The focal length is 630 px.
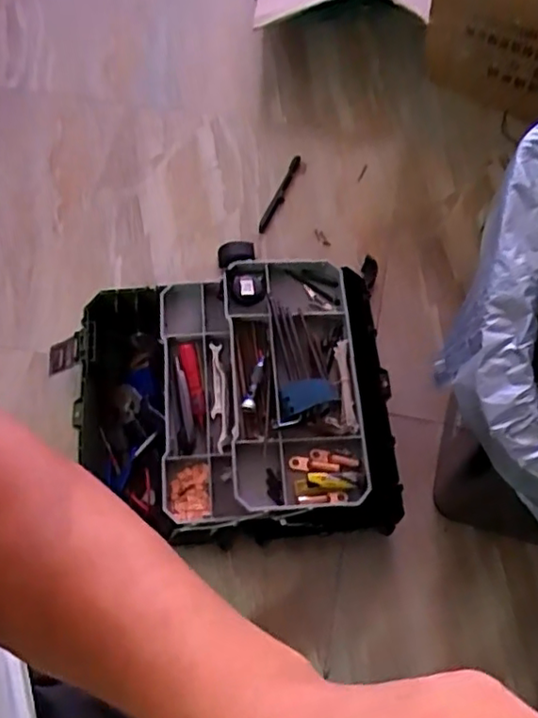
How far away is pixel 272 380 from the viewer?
921mm

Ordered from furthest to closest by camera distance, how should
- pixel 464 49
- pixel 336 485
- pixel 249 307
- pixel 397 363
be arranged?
pixel 464 49
pixel 397 363
pixel 249 307
pixel 336 485

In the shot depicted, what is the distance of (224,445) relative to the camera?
36.66 inches

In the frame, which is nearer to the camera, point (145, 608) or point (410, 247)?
point (145, 608)

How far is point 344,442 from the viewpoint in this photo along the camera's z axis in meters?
0.877

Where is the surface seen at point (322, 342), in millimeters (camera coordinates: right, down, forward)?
(81, -25, 943)

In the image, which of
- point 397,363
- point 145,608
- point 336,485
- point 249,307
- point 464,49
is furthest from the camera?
point 464,49

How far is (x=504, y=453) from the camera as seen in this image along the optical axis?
0.508 m

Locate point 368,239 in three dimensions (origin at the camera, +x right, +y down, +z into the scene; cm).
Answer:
(18.6, -22.2, 116.9)

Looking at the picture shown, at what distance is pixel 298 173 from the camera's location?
1.266 m

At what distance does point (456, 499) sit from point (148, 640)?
0.787 m

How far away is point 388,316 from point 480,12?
0.568 meters

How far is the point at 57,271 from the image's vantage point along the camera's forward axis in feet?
3.911

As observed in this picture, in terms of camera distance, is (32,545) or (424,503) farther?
(424,503)

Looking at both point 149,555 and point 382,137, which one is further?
point 382,137

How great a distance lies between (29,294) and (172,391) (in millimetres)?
413

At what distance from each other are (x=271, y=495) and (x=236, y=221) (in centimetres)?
57.1

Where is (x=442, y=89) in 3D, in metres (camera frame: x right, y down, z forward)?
(0.359, -0.558, 1.300)

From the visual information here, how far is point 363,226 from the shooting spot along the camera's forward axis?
1.168 metres

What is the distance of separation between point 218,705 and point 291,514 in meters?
0.666

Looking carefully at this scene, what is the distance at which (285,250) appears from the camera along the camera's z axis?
122.6 cm

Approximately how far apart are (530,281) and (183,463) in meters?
0.541

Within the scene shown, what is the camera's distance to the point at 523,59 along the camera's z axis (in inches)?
44.20
